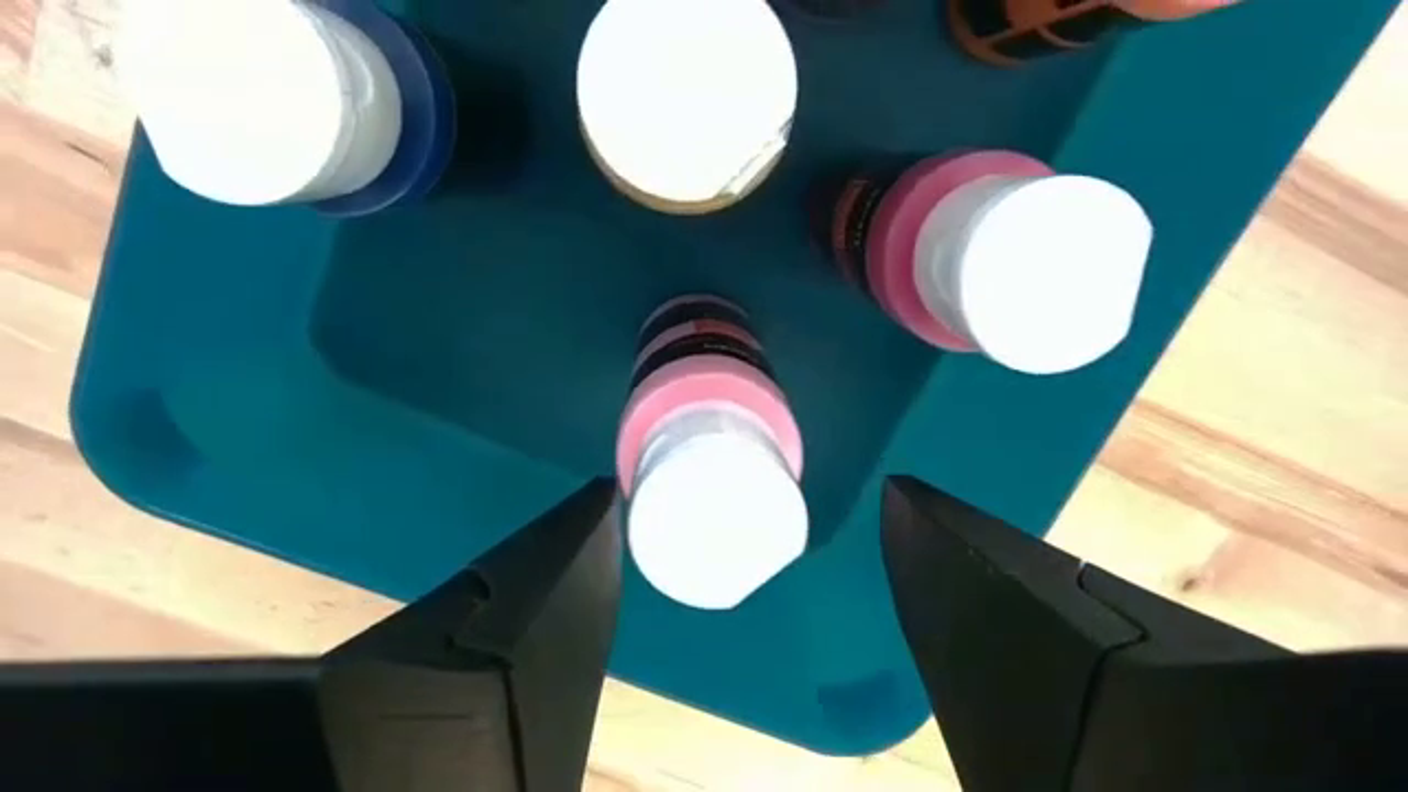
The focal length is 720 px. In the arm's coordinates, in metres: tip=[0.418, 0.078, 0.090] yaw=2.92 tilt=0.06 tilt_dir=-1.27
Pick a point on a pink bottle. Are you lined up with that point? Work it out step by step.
Pink bottle: at (711, 438)
Where the gripper would land: (771, 512)
Offset right in the picture ≈ -0.009 m
Offset up in the picture ≈ 0.013 m
Picture right, in the arm's axes = (cos(yaw), sin(yaw)) = (cos(2.92), sin(2.92)) = (-0.976, 0.220)
Picture up, in the arm's axes = (-sin(yaw), cos(yaw)) = (-0.220, -0.976)
Move = offset right × picture right + offset up × picture up = -0.009 × (-0.976, 0.220) + 0.013 × (-0.220, -0.976) = (0.006, -0.015) m
Target = tip + move = (0.418, 0.078) + (0.006, -0.015) = (0.424, 0.063) m
Distance to move = √(0.006² + (-0.015)²) = 0.016 m
Lined up (within 0.02 m)? 0.016 < 0.02, so yes
